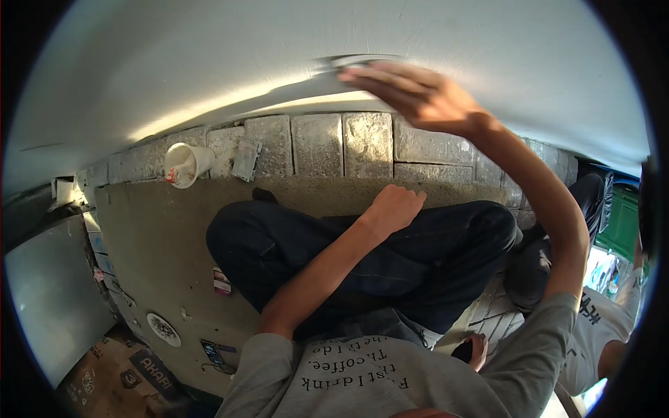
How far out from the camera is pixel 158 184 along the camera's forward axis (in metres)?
0.467

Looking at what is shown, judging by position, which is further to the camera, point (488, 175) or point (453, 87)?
point (488, 175)

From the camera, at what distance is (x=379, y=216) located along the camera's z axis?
33.4 cm

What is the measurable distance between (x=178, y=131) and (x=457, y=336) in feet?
3.610

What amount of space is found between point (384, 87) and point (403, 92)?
2.3 cm

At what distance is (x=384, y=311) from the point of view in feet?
1.310

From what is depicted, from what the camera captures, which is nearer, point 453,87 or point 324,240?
point 453,87

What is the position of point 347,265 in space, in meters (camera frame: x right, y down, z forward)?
(0.029, 0.086, 0.329)

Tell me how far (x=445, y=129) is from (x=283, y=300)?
1.123 feet

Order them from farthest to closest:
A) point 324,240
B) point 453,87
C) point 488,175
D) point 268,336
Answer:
point 488,175 > point 324,240 > point 268,336 > point 453,87

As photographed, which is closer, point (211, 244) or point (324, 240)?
point (211, 244)

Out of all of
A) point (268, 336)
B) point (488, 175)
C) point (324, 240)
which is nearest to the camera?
point (268, 336)

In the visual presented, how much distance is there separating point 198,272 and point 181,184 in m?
0.311

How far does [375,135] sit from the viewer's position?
0.425 m

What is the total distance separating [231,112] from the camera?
394 mm

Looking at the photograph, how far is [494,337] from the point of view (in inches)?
24.11

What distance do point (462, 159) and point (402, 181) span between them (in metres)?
0.167

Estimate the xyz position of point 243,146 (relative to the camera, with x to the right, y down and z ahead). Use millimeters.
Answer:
(-182, -138, 419)

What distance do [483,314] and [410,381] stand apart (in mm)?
614

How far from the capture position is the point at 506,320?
594 mm

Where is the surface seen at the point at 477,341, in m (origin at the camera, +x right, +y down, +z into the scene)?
(0.525, 0.464, 0.512)

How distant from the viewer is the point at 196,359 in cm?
67.0

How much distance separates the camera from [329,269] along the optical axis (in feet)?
1.065
